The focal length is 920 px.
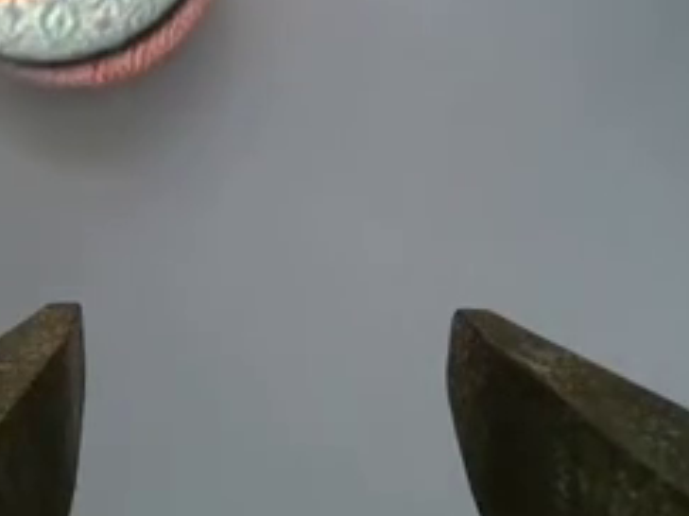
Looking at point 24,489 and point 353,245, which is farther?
point 353,245

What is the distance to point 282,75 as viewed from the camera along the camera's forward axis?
37.2 cm

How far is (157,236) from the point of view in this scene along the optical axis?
361 mm

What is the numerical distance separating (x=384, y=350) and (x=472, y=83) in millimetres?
110

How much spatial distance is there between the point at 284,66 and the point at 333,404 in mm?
135

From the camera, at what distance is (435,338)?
1.170 feet

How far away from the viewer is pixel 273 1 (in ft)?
1.237

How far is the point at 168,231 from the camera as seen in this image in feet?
1.187

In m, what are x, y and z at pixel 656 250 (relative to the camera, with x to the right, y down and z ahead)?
(0.112, -0.003, 0.363)

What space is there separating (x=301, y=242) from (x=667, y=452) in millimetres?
289

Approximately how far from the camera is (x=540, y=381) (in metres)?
0.089

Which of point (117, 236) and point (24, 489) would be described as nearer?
point (24, 489)

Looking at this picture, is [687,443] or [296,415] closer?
[687,443]

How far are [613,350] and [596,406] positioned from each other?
284mm

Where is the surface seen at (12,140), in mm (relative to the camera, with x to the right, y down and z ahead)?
(-138, -49, 367)

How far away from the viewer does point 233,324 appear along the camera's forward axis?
356 millimetres

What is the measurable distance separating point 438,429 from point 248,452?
7.0cm

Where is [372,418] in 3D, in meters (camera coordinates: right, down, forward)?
(0.008, 0.058, 0.352)

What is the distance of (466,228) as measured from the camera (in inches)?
14.32

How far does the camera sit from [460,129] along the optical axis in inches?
14.55

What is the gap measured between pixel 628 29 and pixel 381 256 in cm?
13.1
